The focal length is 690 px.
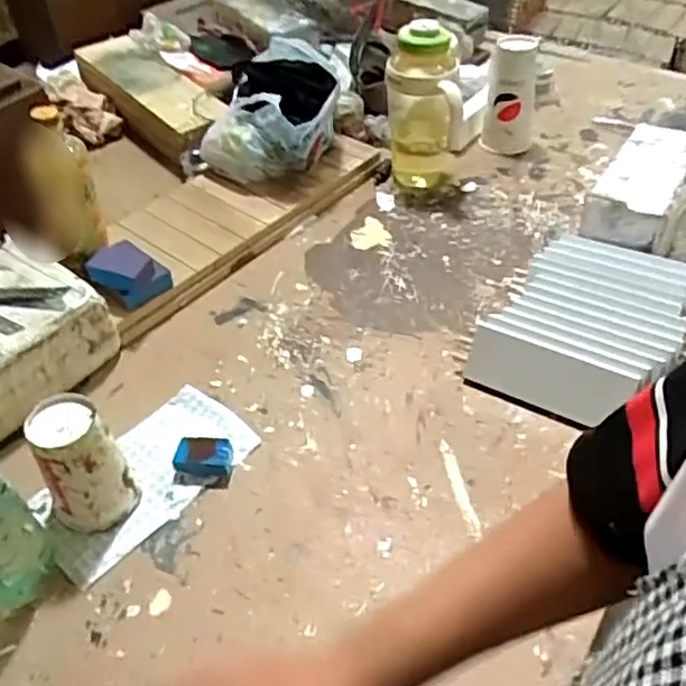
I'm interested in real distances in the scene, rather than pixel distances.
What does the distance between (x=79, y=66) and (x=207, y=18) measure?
343mm

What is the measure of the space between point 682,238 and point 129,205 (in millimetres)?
840

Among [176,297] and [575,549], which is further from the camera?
[176,297]

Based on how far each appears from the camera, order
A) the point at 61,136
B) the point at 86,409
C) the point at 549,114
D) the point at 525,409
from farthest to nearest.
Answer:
the point at 549,114, the point at 61,136, the point at 525,409, the point at 86,409

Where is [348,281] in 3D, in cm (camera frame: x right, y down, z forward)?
(0.7, -8.5, 95.9)

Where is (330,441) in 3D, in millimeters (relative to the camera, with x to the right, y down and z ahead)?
(-14, 106, 747)

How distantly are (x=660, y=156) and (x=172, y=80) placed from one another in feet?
2.827

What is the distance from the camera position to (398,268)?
97.7cm

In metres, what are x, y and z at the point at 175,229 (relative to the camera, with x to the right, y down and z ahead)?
(-0.245, -0.167, 1.009)

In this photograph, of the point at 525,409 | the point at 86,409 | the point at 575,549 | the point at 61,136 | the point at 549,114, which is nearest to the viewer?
the point at 575,549

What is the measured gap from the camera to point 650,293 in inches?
31.24

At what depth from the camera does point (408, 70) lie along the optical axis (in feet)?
3.454

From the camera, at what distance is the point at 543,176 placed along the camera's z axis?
1128mm

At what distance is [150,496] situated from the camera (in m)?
0.704

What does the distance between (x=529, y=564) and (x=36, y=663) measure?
435mm

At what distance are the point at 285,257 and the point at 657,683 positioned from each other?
0.821 metres

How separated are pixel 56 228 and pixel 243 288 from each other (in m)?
0.258

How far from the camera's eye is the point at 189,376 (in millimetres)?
845

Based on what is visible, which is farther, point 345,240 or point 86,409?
point 345,240

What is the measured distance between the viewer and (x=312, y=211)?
3.579 ft

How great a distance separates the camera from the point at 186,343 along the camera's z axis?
870 millimetres

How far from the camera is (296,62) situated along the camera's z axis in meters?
1.128

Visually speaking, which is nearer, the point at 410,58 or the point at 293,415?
the point at 293,415
